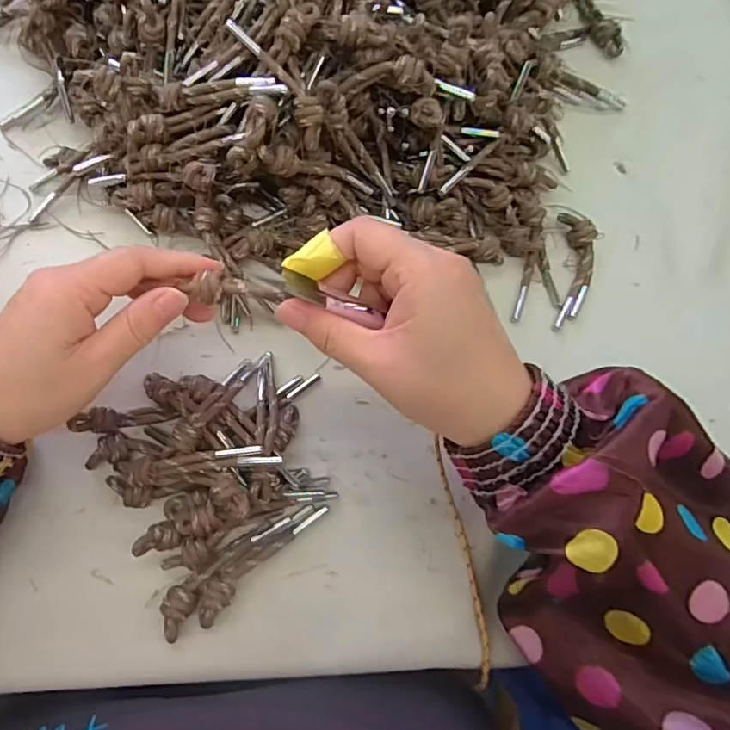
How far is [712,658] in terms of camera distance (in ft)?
0.81

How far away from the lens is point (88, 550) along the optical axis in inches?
10.56

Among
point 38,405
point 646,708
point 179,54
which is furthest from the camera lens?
point 179,54

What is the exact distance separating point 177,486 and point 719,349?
13.71 inches

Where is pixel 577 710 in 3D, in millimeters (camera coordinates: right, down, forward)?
(98, 168, 278)

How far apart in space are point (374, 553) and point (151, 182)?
0.26 metres

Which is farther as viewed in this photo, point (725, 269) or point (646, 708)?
point (725, 269)

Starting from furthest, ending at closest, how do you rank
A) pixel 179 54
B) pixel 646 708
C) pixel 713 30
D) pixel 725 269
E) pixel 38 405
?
pixel 713 30 → pixel 725 269 → pixel 179 54 → pixel 646 708 → pixel 38 405

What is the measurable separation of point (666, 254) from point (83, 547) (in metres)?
0.42

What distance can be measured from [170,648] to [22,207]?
284mm

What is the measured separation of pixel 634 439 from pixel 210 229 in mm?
240

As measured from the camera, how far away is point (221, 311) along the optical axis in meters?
0.32

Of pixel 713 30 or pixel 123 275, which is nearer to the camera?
pixel 123 275

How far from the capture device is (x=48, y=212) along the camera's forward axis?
31.2 cm

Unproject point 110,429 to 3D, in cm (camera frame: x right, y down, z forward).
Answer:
(-14.6, 3.7, 27.7)

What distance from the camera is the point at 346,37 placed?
288mm

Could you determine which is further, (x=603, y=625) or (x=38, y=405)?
(x=603, y=625)

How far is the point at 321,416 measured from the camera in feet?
1.04

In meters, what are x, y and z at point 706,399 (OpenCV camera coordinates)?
(0.204, 0.022, 0.369)

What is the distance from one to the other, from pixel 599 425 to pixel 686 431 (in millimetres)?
33

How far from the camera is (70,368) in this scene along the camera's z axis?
0.693 ft

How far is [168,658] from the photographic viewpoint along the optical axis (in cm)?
25.9

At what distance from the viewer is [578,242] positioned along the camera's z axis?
0.38m
